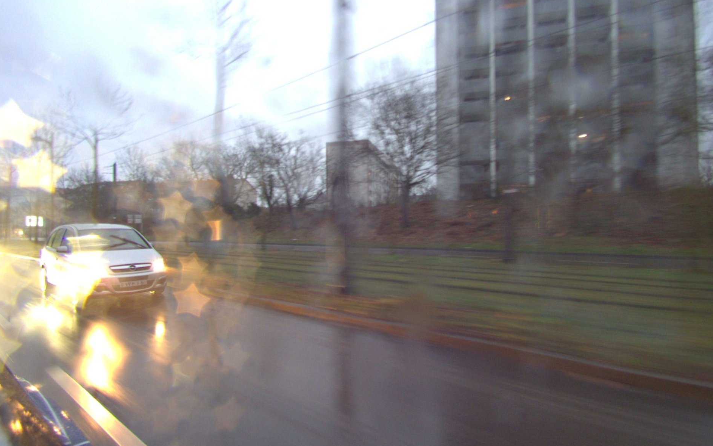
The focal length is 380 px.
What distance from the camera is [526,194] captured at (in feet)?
94.3

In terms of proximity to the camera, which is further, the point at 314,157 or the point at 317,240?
the point at 314,157

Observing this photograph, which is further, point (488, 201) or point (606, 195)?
point (488, 201)

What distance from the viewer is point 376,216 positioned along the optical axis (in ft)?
114

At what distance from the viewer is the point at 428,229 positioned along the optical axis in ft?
95.9

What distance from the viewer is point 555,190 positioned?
27.6 meters

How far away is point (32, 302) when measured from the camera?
7.77 metres

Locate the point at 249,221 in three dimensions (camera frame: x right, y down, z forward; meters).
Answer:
(-13.29, -0.22, 46.76)

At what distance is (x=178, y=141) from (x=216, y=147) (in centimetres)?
2212

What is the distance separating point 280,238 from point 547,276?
30.6 meters

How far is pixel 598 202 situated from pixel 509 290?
69.2ft

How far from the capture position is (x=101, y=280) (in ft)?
26.0

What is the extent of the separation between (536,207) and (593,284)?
64.3 ft

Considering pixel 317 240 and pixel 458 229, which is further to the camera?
pixel 317 240

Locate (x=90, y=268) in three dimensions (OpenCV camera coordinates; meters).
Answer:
(-5.64, 0.95, 7.93)

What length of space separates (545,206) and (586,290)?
20729mm

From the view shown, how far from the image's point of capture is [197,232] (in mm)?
49685

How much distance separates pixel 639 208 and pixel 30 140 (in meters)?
33.8

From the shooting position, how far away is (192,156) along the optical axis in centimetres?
3030

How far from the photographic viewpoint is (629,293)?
7359mm

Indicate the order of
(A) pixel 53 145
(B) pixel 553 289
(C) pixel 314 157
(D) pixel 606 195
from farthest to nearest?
(C) pixel 314 157 > (D) pixel 606 195 > (A) pixel 53 145 > (B) pixel 553 289

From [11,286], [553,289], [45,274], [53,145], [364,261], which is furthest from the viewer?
[53,145]

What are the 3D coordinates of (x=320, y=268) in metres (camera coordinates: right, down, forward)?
(-1.24, 1.48, 12.79)
